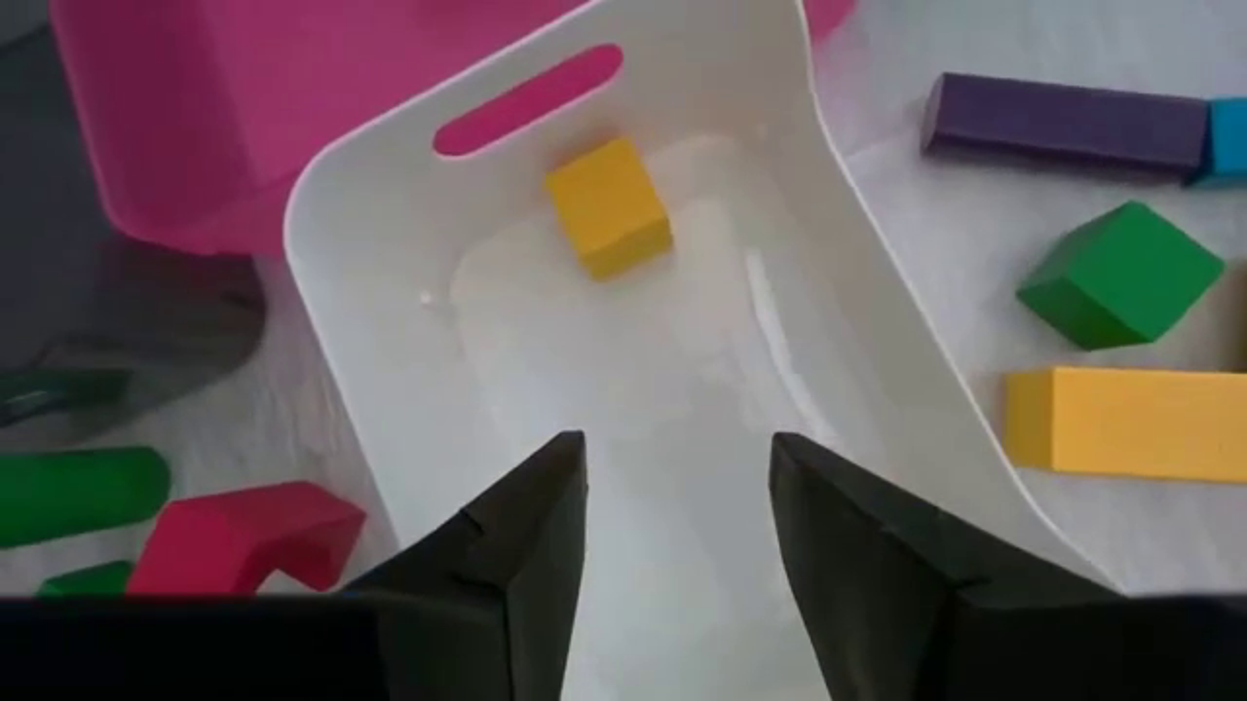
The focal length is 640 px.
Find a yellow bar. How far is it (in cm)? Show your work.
Pixel: (1129, 423)
Edge pixels: (1122, 476), (1127, 371)
Apparent size = sqrt((1127 - 1122)^2 + (476 - 371)^2) = 105 px
Actual size: about 2.9 cm
Depth = focal length * actual size / apparent size = 640 * 2.9 / 105 = 17.7 cm
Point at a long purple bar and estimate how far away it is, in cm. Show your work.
Pixel: (1062, 119)
Edge pixels: (1061, 162), (1070, 87)
Apparent size = sqrt((1070 - 1061)^2 + (162 - 87)^2) = 76 px
Actual size: about 2.4 cm
Depth = focal length * actual size / apparent size = 640 * 2.4 / 76 = 20.2 cm
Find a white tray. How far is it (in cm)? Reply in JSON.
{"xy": [371, 166], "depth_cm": 16.5}
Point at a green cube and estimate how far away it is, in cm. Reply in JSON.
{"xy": [1119, 277], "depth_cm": 17.6}
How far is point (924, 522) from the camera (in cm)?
7.1
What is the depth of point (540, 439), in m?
0.226
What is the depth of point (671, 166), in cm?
22.9
